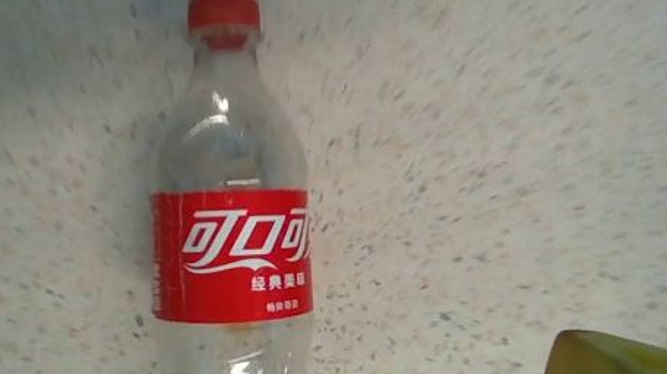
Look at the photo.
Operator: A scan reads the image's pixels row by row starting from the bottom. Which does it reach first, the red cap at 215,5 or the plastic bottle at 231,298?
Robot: The plastic bottle
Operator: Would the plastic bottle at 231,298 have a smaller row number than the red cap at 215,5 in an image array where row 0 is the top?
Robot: No
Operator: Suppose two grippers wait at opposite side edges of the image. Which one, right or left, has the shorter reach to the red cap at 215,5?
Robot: Left
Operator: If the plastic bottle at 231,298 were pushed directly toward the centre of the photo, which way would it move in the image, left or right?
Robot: Right
